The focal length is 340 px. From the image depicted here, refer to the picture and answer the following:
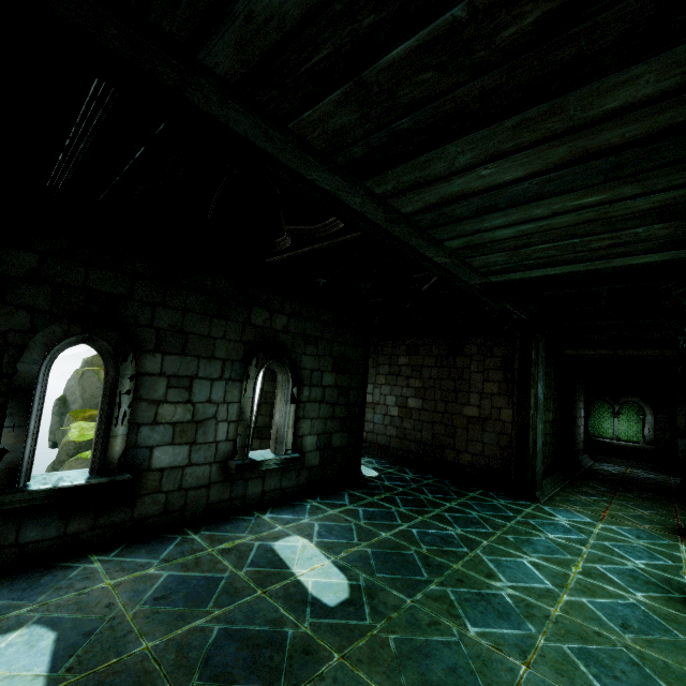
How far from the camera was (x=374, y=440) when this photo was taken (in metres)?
12.3

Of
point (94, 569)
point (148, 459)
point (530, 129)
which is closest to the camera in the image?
point (530, 129)

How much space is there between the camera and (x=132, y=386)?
502 cm

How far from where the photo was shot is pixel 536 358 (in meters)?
9.09

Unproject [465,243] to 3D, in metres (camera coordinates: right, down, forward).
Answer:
(1.54, -1.25, 4.31)

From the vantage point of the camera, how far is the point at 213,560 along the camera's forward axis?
15.1ft

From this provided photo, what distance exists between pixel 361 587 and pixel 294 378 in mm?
3949

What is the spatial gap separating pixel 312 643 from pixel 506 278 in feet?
17.5

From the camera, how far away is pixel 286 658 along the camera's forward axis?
3.10 m

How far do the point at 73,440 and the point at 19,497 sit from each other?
50.5ft

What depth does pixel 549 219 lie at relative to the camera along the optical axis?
139 inches

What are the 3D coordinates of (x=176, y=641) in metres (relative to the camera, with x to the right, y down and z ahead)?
(-1.55, 2.77, 3.19)

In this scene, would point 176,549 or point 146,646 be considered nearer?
point 146,646

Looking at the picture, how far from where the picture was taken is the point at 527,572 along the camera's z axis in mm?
4980

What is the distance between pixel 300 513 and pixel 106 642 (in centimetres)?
360

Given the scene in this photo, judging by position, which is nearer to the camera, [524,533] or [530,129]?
[530,129]

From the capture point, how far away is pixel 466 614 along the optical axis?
3.93m

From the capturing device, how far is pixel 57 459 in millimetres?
15930

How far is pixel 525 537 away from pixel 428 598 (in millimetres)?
3098

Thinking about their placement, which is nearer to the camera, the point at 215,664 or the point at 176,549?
the point at 215,664

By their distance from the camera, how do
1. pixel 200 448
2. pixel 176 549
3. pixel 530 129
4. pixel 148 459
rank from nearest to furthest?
pixel 530 129, pixel 176 549, pixel 148 459, pixel 200 448

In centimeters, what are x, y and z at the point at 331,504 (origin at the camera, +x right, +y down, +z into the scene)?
(-23, 331, 704)

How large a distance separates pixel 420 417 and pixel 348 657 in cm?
840
